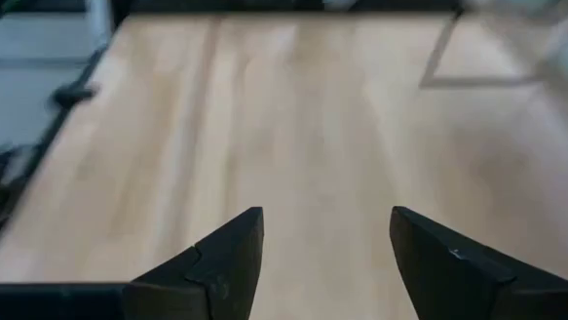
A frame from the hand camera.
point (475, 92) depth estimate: 19.1 inches
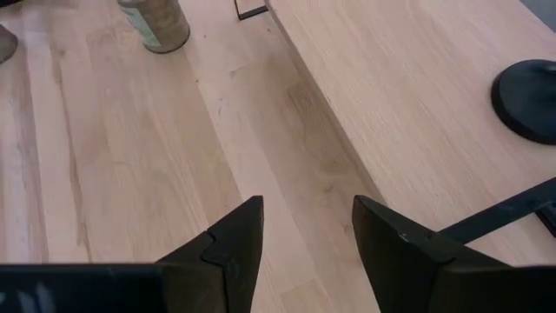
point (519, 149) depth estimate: 7.5 inches
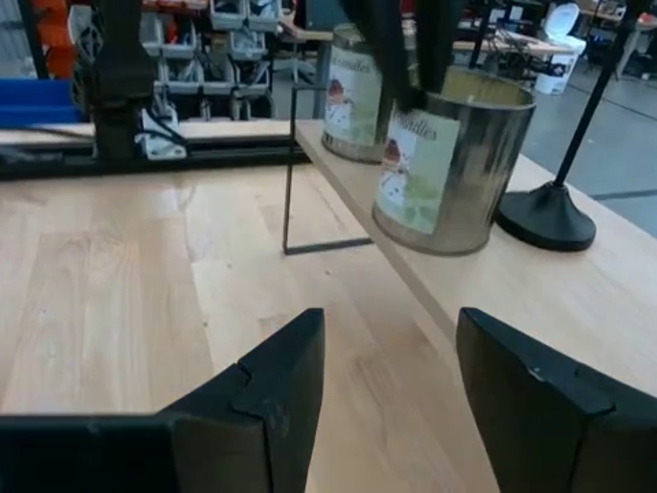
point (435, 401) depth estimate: 13.7 inches
